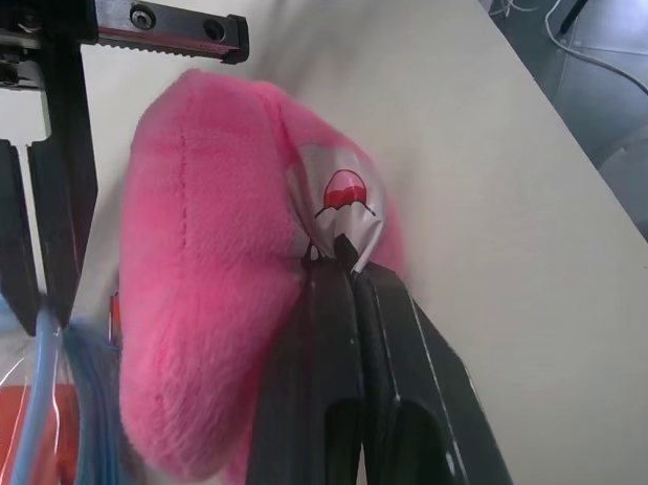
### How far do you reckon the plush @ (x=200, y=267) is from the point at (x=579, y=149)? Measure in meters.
0.166 m

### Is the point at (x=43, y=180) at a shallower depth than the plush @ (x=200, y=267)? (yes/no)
no

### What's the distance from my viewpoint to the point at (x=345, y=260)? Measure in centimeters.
9.1 cm

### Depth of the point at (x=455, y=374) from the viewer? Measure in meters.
0.060 m

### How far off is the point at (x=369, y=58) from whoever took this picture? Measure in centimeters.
22.0 cm

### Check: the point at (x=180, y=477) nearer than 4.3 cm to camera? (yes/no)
no

